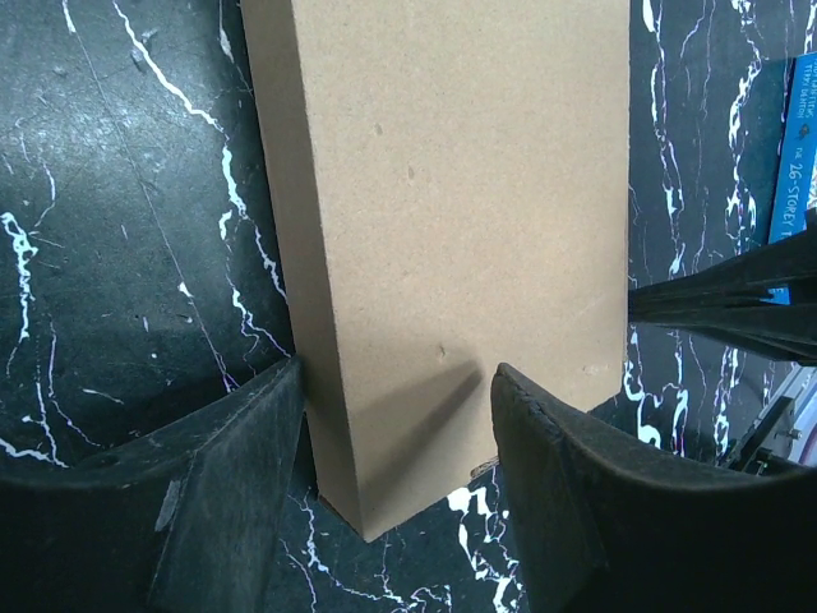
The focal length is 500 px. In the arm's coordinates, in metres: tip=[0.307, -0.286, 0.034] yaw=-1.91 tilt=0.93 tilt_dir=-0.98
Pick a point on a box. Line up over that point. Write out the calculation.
Box: at (472, 217)
Spot straight below the gripper: (393, 373)
Offset right in the picture ~ 0.019 m
Offset up in the picture ~ 0.045 m
Picture right, in the arm's axes = (cos(yaw), sin(yaw)) = (cos(-1.91), sin(-1.91)) = (-0.333, -0.943)
Picture up, in the arm's axes = (-sin(yaw), cos(yaw)) = (0.943, -0.333)
Move = offset right * picture right + offset up * picture up = 0.019 * (-0.333, -0.943) + 0.045 * (0.943, -0.333) = (0.036, -0.033) m
New position = tip + move = (0.307, -0.286) + (0.036, -0.033) = (0.343, -0.319) m
Length of the move = sqrt(0.036**2 + (-0.033)**2) = 0.049 m
Already lined up (within 0.02 m)? 0.049 >= 0.02, so no
